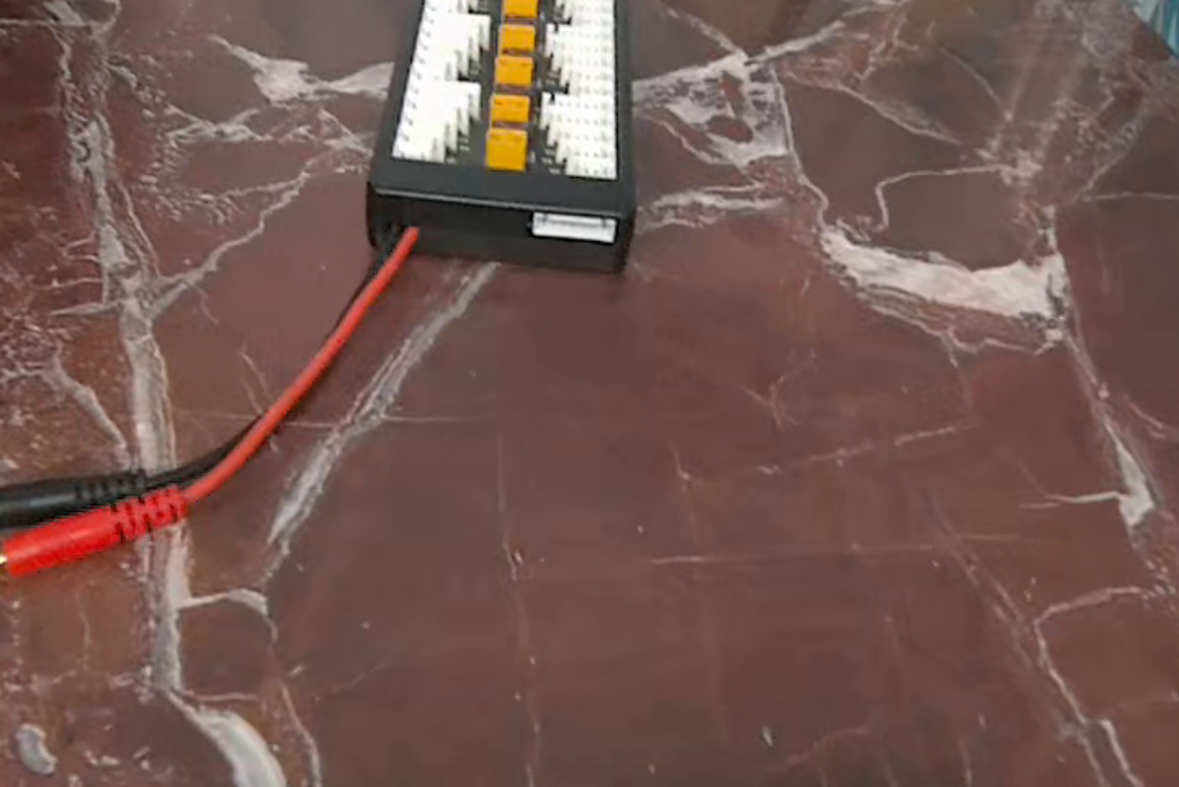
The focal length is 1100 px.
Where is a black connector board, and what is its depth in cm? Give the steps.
Location: (509, 102)
Edge pixels: (392, 79), (630, 103)
Size in the image = sqrt((630 - 392)^2 + (103 - 79)^2) = 239 px
Actual size: about 6.7 cm
Depth = focal length * actual size / size in the image = 1100 * 6.7 / 239 = 30.8 cm
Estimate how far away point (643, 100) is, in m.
0.34
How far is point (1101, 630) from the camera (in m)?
0.23
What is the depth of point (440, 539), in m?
0.23
